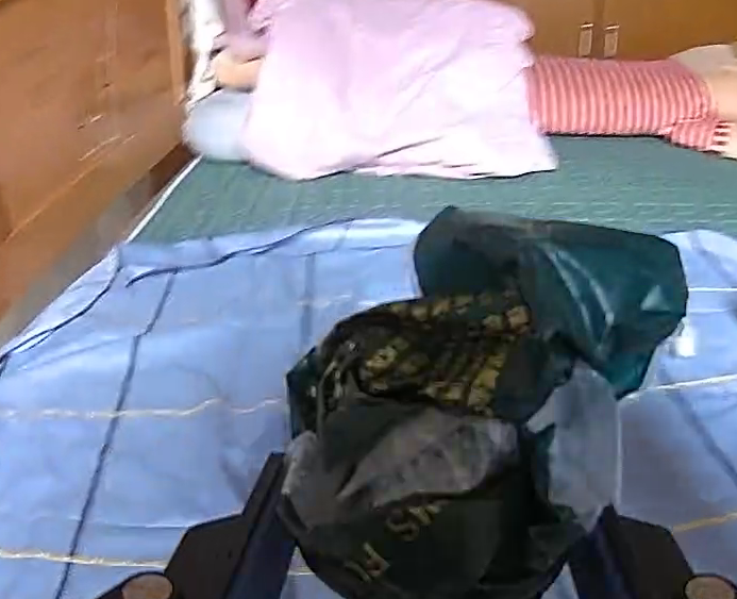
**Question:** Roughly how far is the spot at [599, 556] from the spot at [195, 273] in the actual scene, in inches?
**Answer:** 27.4 in

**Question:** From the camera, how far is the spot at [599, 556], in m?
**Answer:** 0.087 m

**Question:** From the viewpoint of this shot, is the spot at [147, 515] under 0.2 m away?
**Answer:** no

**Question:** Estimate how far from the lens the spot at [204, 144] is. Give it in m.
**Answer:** 1.099 m

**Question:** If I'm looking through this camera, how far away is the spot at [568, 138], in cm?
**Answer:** 117.1 cm

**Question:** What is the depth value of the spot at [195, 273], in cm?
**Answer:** 74.0 cm

